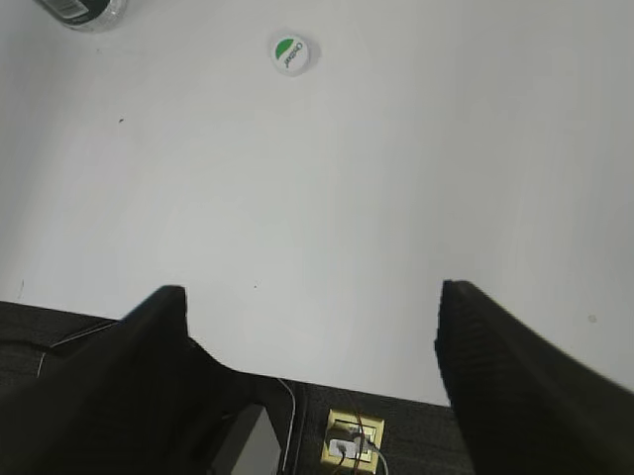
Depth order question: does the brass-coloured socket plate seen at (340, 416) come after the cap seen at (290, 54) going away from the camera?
Yep.

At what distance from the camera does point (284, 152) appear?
Around 39.7 centimetres.

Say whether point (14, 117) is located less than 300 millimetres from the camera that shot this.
Nope.

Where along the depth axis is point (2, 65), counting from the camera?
Around 41.1 centimetres.

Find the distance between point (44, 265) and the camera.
Around 39.6 centimetres.

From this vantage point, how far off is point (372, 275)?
Around 38.7 centimetres.

